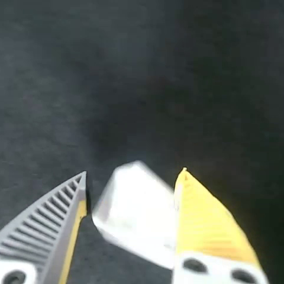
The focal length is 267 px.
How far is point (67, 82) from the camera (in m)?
0.146
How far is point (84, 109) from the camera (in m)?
0.146
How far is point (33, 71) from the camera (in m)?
0.146
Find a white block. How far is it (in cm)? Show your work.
Pixel: (135, 219)
Endpoints: (127, 250), (161, 179)
Size in the image = sqrt((161 - 127)**2 + (250 - 179)**2) = 79 px
Real size ~ 4.3 cm
Distance from the camera = focal length * real size / size in the image = 267 * 4.3 / 79 = 14.5 cm
